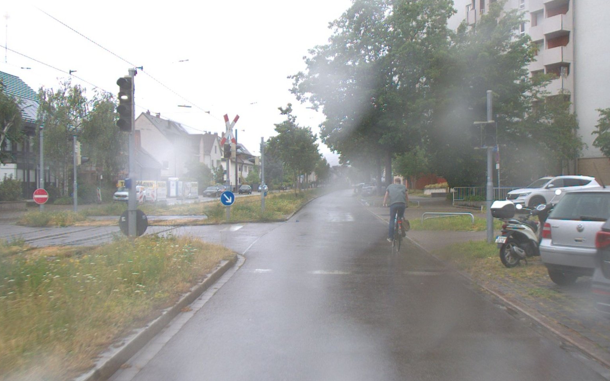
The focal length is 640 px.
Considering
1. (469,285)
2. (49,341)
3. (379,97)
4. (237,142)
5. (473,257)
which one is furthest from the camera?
(379,97)

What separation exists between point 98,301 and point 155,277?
1.43 meters

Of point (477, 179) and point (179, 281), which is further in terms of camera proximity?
point (477, 179)

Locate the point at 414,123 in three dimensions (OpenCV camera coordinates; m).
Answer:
(7.15, -4.13, 41.21)

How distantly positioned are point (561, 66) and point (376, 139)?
70.8 ft

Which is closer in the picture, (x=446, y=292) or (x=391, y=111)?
(x=446, y=292)

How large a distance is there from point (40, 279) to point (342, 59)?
37.3 meters

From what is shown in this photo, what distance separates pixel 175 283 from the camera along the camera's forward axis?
8948 millimetres

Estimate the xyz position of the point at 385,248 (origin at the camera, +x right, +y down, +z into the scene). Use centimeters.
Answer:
(185, 127, 1465)

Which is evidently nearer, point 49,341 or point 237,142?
point 49,341

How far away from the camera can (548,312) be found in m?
7.66

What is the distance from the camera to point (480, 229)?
2002 centimetres

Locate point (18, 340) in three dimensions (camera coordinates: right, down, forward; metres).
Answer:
(-2.46, 1.23, 5.64)

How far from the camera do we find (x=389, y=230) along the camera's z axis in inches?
583

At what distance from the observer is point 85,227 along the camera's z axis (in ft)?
82.5

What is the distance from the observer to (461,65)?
39316 millimetres

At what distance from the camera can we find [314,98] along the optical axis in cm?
4230

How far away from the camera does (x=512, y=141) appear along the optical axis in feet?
150

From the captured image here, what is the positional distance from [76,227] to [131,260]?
17461mm

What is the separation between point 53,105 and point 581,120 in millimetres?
43716

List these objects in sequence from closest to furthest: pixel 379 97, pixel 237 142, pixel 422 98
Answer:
pixel 237 142 < pixel 422 98 < pixel 379 97

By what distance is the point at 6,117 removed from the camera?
40807 millimetres

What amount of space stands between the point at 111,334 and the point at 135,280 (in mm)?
2827
